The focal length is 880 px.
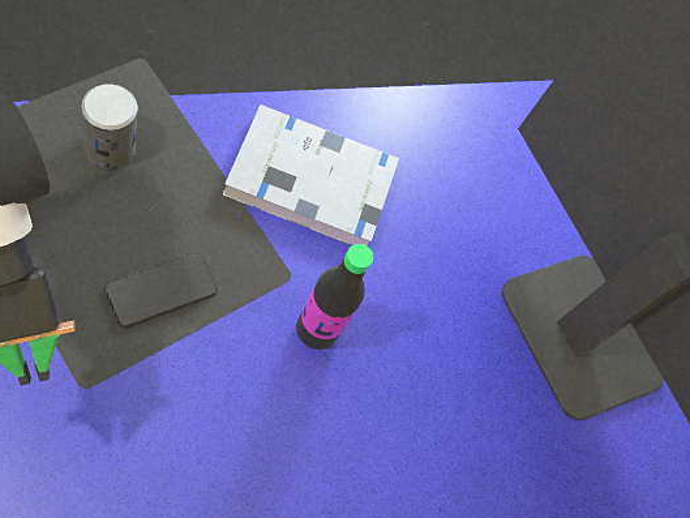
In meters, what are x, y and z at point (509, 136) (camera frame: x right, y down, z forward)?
(0.261, -0.196, 1.433)

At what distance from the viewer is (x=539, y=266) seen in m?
1.337

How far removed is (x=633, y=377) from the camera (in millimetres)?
1281

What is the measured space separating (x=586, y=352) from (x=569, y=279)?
11.3cm

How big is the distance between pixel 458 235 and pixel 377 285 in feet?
0.516

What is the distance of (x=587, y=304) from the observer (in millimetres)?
1215

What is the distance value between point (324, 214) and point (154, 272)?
25.3 cm

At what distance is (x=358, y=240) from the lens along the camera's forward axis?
126.3 centimetres

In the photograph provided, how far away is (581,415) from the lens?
1235 millimetres

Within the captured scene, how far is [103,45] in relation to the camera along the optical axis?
6.954 ft

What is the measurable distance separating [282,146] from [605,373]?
56.0 centimetres

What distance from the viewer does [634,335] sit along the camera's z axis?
1.312 m

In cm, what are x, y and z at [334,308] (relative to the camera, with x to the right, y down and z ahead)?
(-1.3, 6.0, 107.2)

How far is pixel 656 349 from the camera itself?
1.158 metres

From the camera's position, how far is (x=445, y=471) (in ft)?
3.817

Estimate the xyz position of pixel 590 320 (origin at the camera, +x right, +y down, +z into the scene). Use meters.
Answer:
(0.328, 0.082, 1.219)
